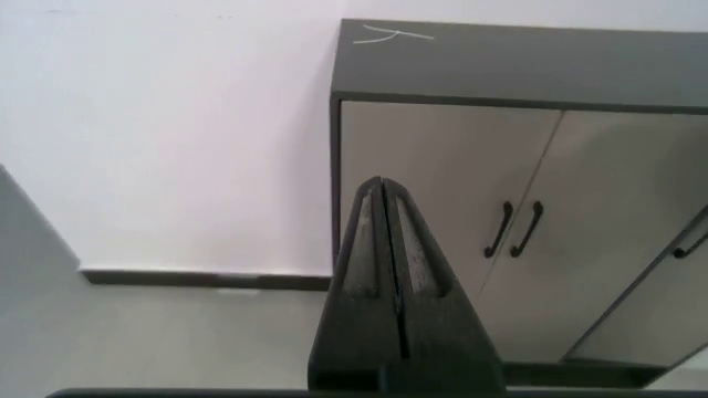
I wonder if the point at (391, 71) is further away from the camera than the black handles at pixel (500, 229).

nope

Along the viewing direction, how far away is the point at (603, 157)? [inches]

Roughly 14.6 inches.

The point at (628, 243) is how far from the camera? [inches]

Looks like 18.8 inches.

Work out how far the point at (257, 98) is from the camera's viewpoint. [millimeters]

583 millimeters from the camera.

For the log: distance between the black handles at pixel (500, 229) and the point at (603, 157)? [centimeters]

~13.3 centimeters

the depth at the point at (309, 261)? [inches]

Roughly 36.0 inches from the viewpoint.

